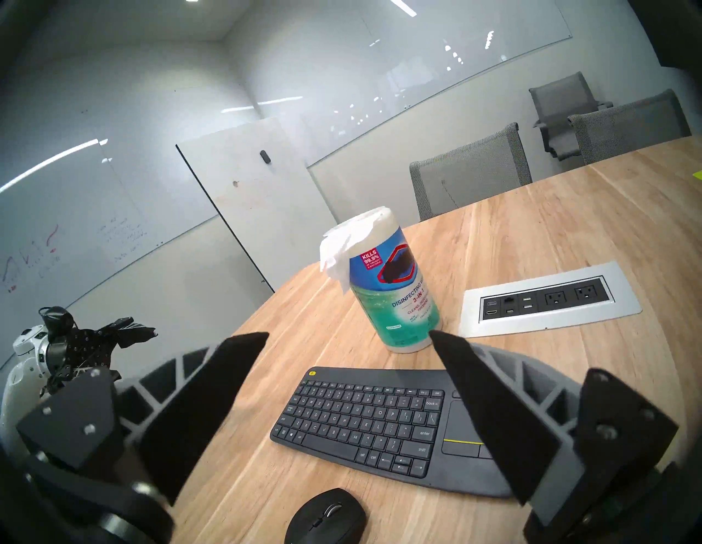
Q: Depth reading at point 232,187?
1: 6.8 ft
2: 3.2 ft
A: 1
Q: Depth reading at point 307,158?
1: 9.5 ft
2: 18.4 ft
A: 1
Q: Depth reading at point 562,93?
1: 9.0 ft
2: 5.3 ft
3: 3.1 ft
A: 2
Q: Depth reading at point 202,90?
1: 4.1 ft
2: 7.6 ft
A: 2
